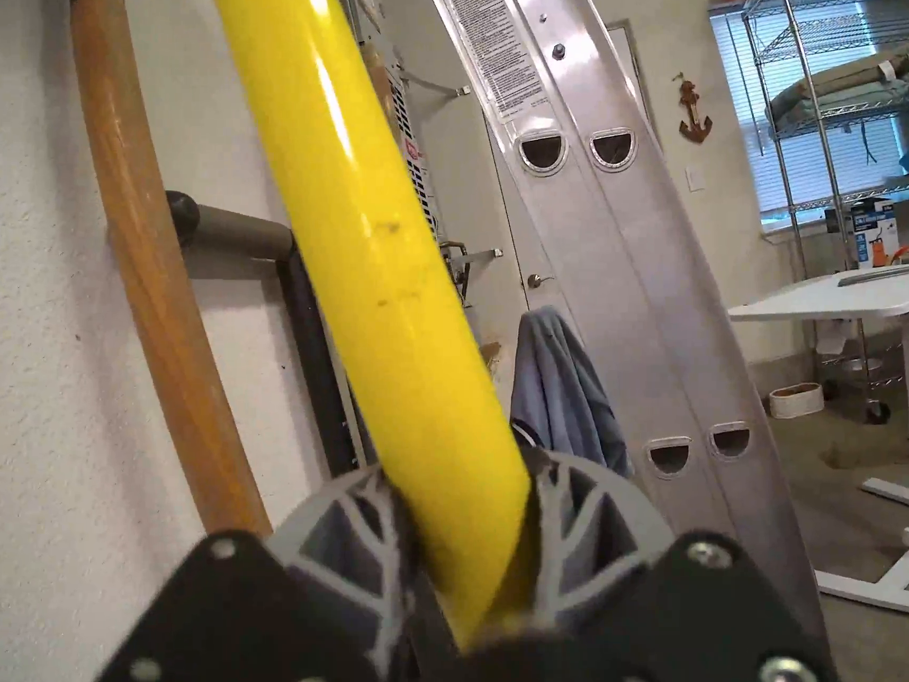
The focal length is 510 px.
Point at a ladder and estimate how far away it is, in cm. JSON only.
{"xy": [569, 129], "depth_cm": 45.0}
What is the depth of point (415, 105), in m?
2.733
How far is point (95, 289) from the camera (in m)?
0.289
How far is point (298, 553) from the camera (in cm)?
8.0
